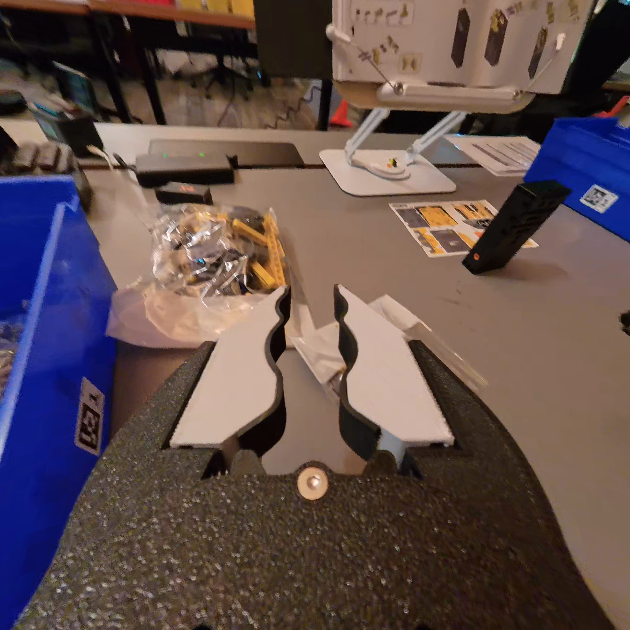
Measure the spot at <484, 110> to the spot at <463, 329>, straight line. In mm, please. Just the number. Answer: 334
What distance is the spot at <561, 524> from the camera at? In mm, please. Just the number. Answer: 179
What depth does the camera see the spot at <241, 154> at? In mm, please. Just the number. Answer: 469
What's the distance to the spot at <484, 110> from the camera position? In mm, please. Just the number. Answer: 377
